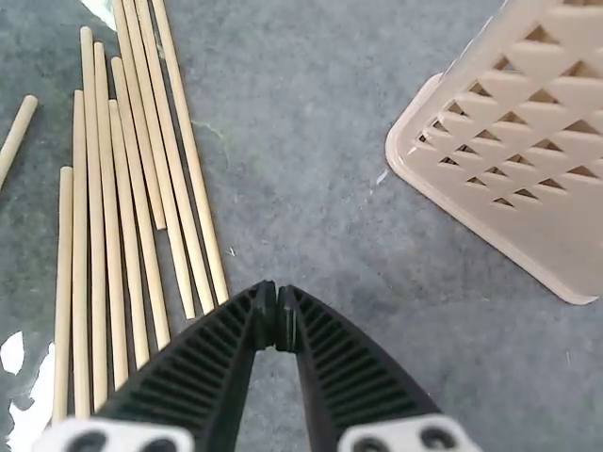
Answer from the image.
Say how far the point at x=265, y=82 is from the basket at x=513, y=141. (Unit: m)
0.131 m
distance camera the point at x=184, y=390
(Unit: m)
0.085 m
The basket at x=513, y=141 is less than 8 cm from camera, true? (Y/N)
N
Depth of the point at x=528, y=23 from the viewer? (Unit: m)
0.120 m
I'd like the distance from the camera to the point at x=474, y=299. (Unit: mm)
225 mm
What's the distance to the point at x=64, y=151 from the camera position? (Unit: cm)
20.4 cm
